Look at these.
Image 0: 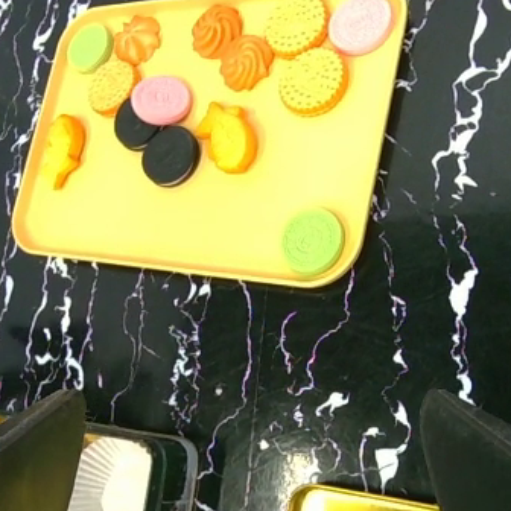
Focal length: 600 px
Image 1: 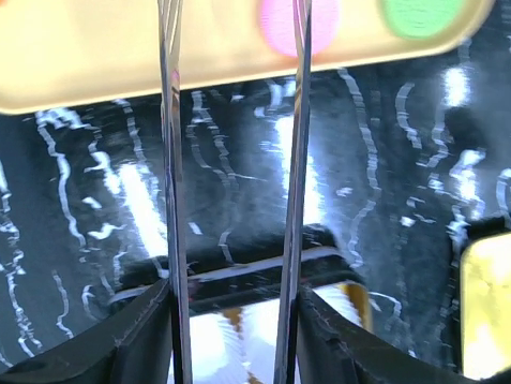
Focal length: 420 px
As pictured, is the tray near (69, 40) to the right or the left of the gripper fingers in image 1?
left
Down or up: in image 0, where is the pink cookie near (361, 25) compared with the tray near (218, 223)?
up
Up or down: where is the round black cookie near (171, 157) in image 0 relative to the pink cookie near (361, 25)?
down
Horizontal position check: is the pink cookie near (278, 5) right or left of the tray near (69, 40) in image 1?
right
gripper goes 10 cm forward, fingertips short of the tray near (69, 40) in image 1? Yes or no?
yes
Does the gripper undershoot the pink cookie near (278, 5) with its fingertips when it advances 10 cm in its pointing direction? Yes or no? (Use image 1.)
yes
